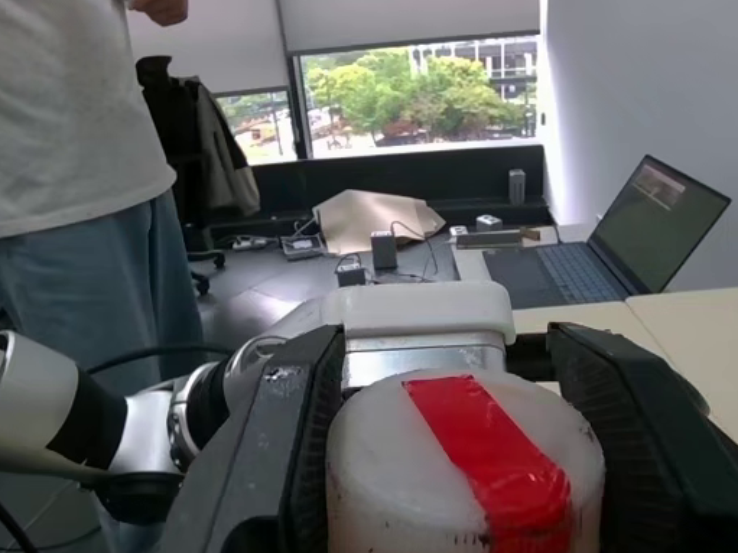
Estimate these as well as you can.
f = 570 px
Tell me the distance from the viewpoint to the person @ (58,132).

0.829m

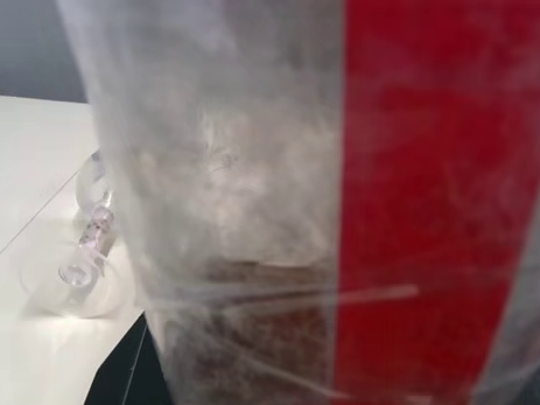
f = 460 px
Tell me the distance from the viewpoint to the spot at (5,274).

0.349m

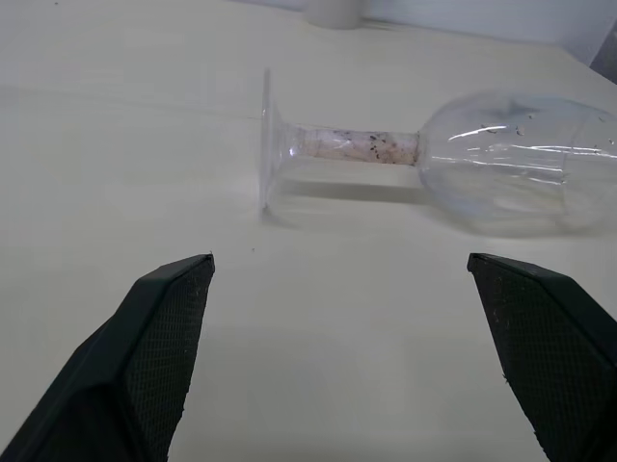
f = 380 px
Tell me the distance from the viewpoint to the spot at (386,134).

0.216m

